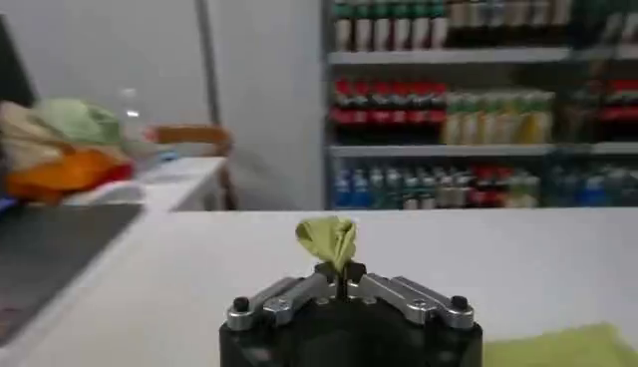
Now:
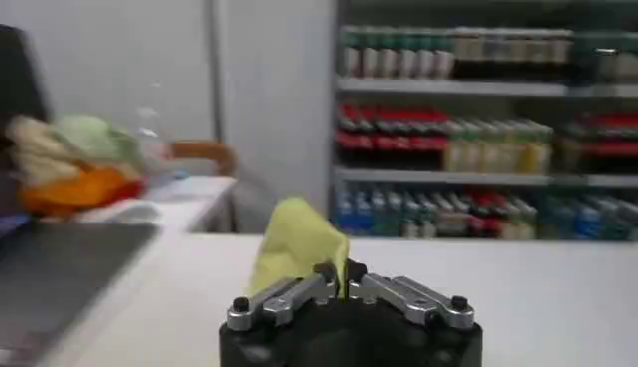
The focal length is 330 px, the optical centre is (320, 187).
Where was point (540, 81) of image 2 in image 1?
[541, 45]
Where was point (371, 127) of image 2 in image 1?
[366, 102]
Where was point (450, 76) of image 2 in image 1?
[446, 44]
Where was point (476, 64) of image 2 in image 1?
[472, 30]
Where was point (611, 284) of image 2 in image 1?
[605, 247]
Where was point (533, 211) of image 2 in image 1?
[536, 182]
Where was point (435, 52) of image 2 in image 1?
[429, 19]
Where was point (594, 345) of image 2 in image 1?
[582, 307]
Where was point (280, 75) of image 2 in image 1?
[273, 53]
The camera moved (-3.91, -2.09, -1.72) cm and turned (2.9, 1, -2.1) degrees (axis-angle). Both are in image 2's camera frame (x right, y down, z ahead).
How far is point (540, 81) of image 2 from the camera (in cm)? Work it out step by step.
Same point in image 1: (541, 45)
Lens distortion: small
With the camera's turn undone = (541, 45) rotated by (-2.9, -1, 2.1) degrees = (533, 74)
Parallax in x = 533 - 540 = -7 px, too small to triangulate
Estimated depth ≈ 131.1 cm
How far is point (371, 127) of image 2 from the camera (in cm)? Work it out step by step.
Same point in image 1: (366, 102)
Lens distortion: small
With the camera's turn undone = (366, 102) rotated by (-2.9, -1, 2.1) degrees = (362, 121)
Parallax in x = 362 - 371 = -9 px, too small to triangulate
Estimated depth ≈ 134.5 cm
